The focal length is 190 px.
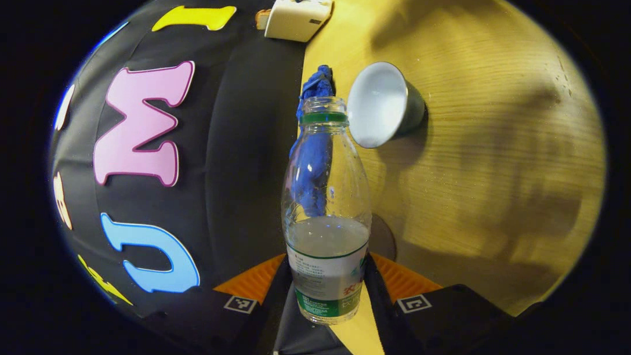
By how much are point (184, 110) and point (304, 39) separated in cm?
42.4

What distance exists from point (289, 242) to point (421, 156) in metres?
0.139

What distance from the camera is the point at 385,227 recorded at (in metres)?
0.199

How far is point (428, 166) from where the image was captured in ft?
0.476

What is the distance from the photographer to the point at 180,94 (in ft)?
1.058

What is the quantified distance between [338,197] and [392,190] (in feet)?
0.394

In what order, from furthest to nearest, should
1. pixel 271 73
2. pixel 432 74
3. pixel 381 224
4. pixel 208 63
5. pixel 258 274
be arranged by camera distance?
pixel 271 73
pixel 208 63
pixel 381 224
pixel 432 74
pixel 258 274

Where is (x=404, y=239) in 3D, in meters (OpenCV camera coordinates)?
(0.092, 0.074, 0.171)

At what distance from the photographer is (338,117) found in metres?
0.096

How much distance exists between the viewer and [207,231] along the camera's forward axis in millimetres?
415

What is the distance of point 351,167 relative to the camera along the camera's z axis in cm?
9.7

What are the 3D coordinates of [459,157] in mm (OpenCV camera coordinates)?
(113, -17, 115)

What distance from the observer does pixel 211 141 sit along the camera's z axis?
1.310ft

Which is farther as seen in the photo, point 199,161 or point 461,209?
point 199,161

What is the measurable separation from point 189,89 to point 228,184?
0.975 feet

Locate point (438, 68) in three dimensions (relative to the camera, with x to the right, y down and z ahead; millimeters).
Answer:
(113, -116, 117)

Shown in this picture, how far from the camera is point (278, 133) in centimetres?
49.5

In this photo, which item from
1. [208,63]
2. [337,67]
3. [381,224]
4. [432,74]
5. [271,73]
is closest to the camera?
[432,74]

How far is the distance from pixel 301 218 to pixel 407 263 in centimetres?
14.5

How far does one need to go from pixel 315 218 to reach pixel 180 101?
463 millimetres

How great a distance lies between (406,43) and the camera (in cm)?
14.3

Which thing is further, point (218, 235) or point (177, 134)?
point (218, 235)

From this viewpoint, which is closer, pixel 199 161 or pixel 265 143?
pixel 199 161
